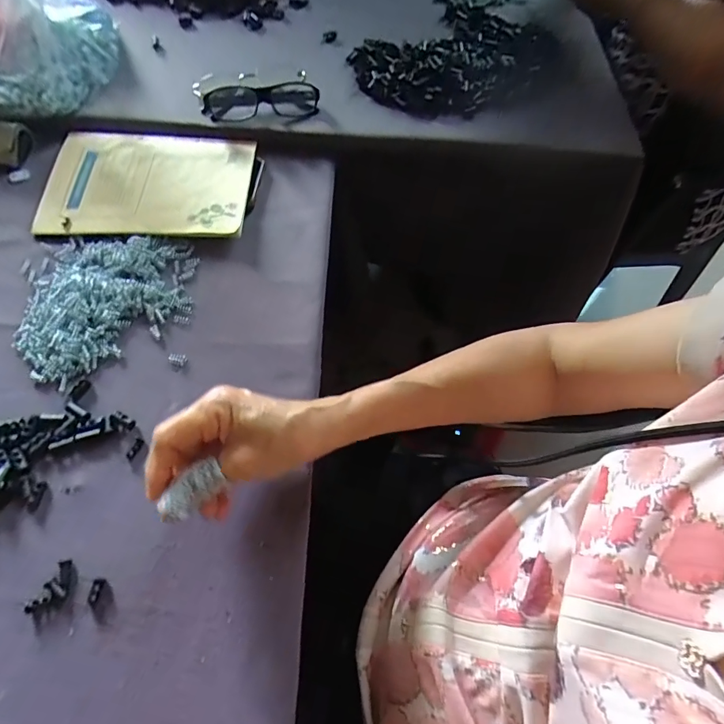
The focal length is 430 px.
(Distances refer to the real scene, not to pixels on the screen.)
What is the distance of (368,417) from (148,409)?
0.185 meters

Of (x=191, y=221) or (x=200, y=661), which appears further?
(x=191, y=221)

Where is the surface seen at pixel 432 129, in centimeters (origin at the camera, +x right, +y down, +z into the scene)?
(8.8, -29.1, 53.7)

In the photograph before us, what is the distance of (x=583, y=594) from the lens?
0.696 feet

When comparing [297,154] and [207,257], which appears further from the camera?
[297,154]

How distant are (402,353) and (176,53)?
60.9cm

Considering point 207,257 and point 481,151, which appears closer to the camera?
point 207,257

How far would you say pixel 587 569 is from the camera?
21.6 cm

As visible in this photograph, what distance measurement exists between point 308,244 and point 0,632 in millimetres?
381

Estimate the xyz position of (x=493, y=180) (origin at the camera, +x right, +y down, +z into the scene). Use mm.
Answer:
(158, -220, 518)

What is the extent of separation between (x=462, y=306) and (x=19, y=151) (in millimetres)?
659

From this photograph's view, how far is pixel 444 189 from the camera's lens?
1.782 ft

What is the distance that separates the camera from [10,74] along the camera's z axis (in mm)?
471

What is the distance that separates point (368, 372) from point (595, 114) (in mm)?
590

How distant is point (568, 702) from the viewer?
0.203m

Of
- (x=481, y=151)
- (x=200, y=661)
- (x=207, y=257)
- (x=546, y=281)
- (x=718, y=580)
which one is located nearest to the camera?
(x=718, y=580)

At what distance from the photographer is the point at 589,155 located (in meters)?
0.490

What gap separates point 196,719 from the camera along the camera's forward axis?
263 mm

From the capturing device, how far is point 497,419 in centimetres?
35.9

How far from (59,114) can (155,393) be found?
0.380 meters

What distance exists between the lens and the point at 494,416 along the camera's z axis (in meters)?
0.355

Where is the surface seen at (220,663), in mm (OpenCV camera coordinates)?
(-92, 195, 278)

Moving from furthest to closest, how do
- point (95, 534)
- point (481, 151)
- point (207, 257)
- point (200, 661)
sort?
1. point (481, 151)
2. point (207, 257)
3. point (95, 534)
4. point (200, 661)
